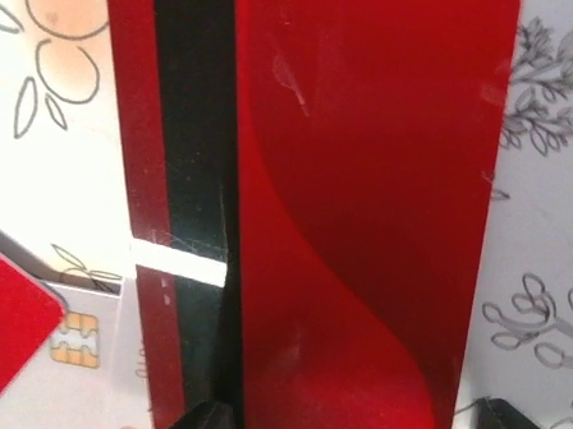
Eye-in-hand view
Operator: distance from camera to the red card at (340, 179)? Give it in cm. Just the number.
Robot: 8.1
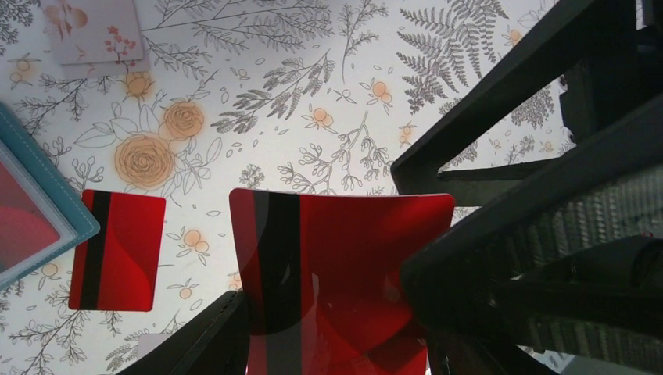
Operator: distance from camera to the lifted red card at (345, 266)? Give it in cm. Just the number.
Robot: 8.4
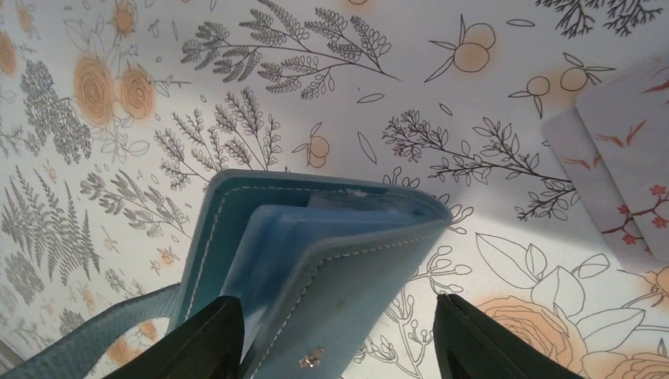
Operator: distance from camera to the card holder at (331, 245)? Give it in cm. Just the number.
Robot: 7.7
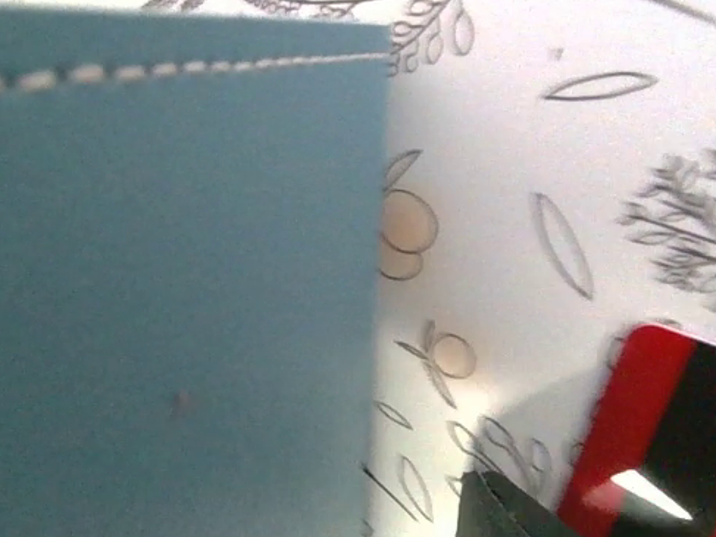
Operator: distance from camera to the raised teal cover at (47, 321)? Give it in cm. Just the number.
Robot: 4.0
